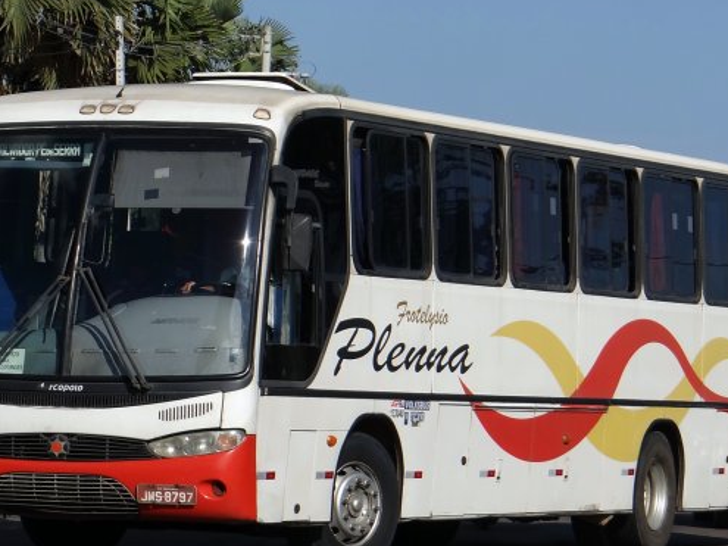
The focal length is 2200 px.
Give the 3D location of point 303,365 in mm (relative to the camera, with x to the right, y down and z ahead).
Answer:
(-387, 595, 14150)

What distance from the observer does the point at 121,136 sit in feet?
46.6

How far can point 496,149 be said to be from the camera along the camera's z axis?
16.5 metres

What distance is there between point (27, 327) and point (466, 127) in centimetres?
392

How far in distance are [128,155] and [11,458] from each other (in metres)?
2.07

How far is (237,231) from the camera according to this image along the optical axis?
1381cm

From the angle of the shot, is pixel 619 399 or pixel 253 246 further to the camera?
pixel 619 399

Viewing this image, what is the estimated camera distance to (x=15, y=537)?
1753cm

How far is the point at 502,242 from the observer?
16415 millimetres

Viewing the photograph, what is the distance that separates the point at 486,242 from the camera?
53.3 ft

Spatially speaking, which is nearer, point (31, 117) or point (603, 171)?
point (31, 117)

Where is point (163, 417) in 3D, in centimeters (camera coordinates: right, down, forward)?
(-123, 89, 1353)

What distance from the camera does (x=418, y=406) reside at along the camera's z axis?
1538 cm

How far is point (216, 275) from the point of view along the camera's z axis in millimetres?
13729

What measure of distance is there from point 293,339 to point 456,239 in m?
2.21

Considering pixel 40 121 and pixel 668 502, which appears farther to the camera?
pixel 668 502

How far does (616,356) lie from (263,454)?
16.4 feet

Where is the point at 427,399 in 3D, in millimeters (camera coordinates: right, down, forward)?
(444, 888, 15473)

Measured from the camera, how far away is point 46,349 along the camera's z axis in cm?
1387

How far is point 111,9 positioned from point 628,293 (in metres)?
15.2

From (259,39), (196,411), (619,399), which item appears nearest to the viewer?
(196,411)

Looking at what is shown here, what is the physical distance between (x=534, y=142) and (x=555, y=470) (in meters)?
2.53

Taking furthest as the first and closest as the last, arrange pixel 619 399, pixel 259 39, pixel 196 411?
pixel 259 39 > pixel 619 399 > pixel 196 411
